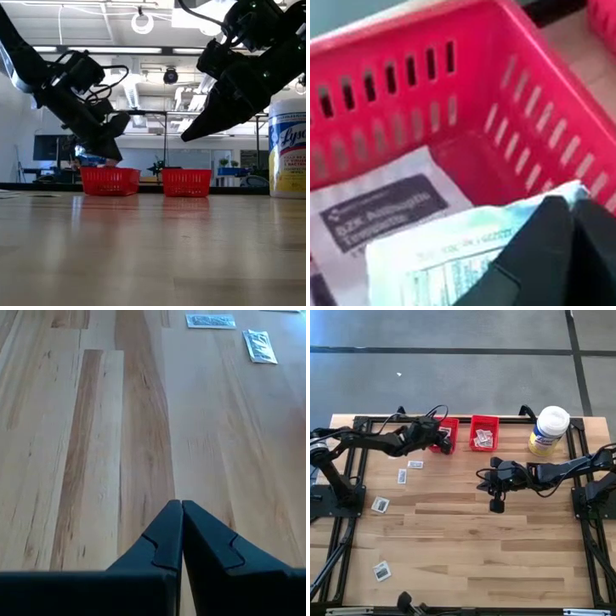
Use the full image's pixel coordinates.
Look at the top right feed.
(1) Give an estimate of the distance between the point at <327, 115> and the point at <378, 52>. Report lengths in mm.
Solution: 25 millimeters
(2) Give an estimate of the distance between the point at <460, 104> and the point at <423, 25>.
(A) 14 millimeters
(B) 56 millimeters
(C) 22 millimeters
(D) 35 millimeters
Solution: (D) 35 millimeters
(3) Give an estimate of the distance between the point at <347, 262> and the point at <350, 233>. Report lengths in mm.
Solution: 9 millimeters
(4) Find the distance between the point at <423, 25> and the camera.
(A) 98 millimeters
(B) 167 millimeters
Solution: (B) 167 millimeters
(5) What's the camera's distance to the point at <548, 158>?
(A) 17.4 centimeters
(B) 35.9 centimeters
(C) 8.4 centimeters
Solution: (A) 17.4 centimeters
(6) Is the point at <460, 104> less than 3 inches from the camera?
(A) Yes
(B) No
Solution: (B) No
